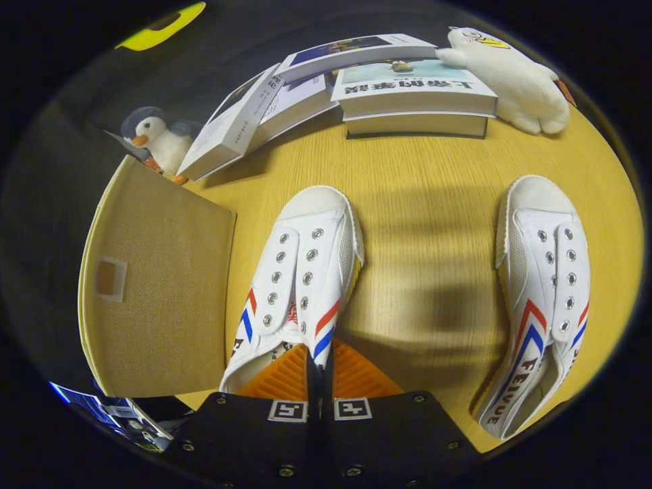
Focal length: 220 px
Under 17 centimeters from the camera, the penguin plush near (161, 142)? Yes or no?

No.

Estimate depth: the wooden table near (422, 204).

18.8 centimeters.

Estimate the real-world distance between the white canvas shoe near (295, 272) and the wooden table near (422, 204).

13.3 centimeters.

